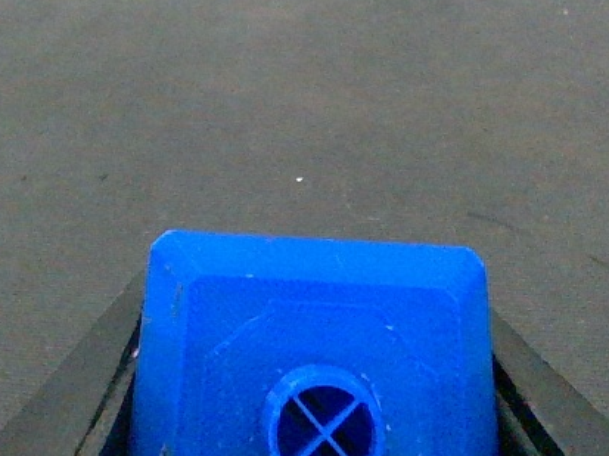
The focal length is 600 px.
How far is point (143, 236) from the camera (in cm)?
40.2
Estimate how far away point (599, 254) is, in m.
0.331
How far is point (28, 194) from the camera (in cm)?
45.6
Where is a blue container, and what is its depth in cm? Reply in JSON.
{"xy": [305, 360], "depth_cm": 6.7}
